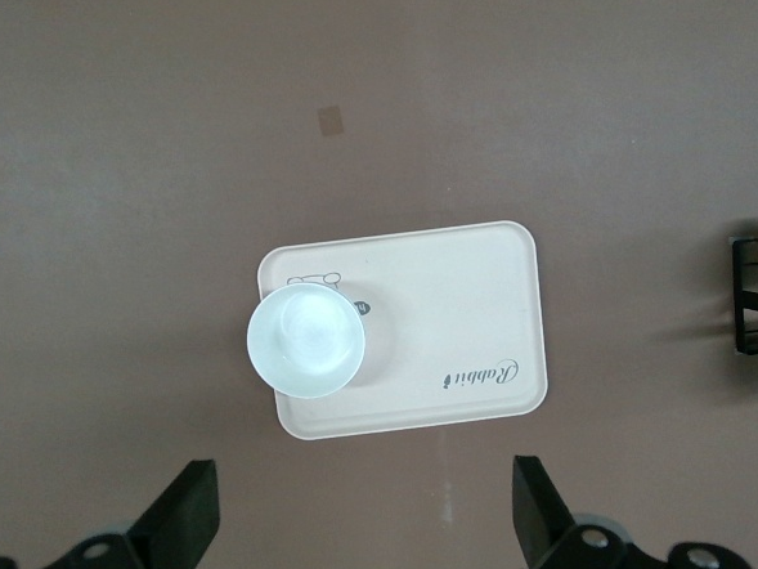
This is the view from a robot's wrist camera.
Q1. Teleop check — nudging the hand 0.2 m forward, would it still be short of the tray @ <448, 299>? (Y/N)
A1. Y

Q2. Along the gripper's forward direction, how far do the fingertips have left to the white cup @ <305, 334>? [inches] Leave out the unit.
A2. 14.8

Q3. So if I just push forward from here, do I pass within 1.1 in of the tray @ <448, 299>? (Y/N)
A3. N

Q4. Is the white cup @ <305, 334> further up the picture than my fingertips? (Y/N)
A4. Y

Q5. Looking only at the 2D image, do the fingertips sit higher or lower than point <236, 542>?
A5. higher

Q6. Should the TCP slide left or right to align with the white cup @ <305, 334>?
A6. left

